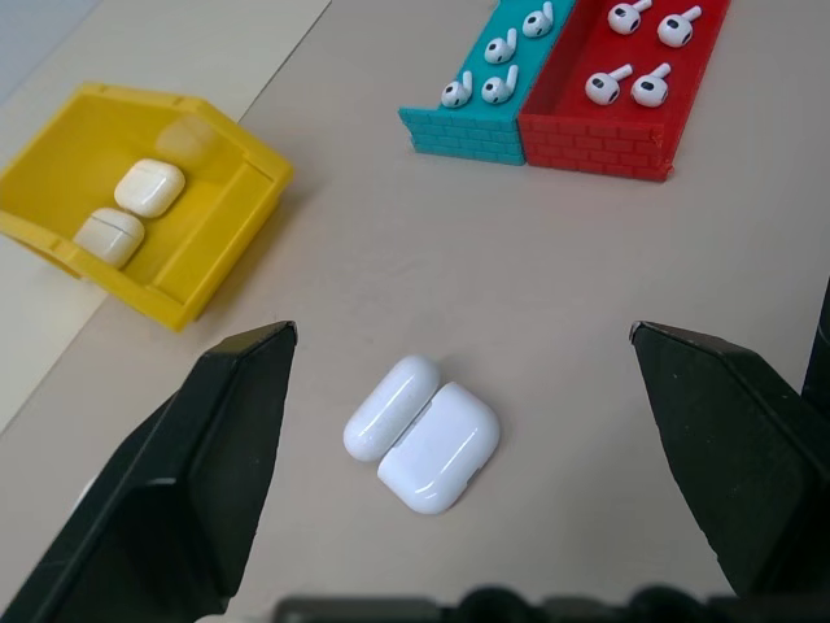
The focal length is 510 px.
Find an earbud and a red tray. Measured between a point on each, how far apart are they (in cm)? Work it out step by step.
Earbud: at (676, 29), depth ≈ 27.0 cm
Red tray: at (627, 139), depth ≈ 23.2 cm
Gap in the image plane ≈ 8.4 cm
Depth gap = 27.0 − 23.2 = 3.8 cm
Total distance = √(gap in the image plane² + depth gap²) = √(8.4² + 3.8²) = 9.2 cm
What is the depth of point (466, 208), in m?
0.275
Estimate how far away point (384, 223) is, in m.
0.288
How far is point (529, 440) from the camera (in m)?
0.203
